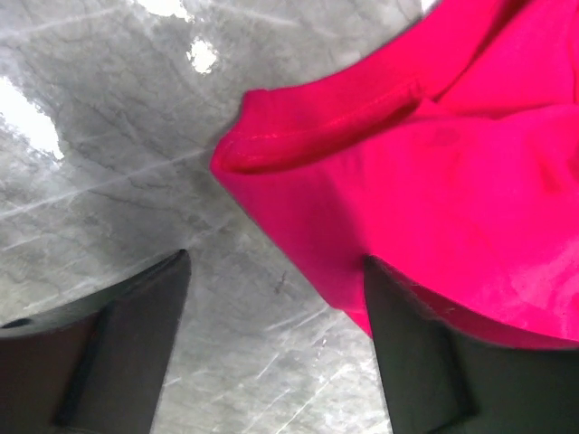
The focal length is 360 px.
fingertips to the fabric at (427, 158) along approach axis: 4.0 centimetres.
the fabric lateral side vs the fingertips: Right.
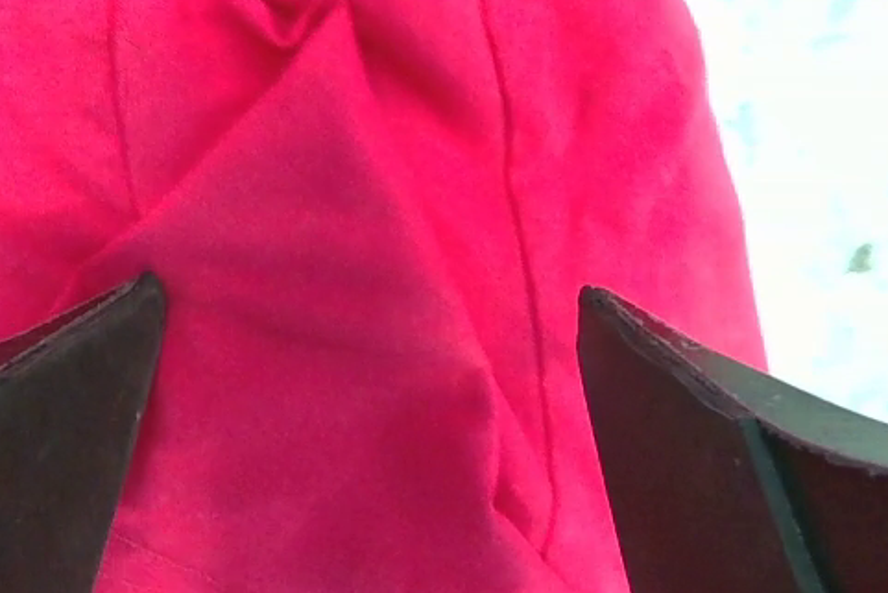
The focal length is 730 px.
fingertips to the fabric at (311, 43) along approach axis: 3.7 centimetres.
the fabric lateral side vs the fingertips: Left.
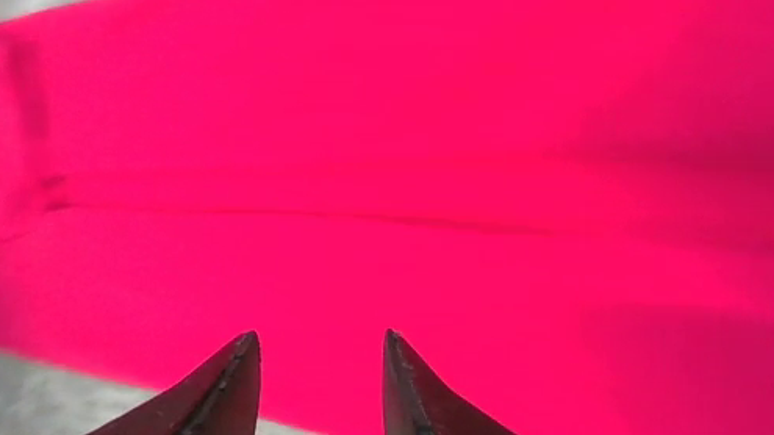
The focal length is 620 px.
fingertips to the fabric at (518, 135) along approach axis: 11.4 centimetres.
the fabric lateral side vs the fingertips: Right.
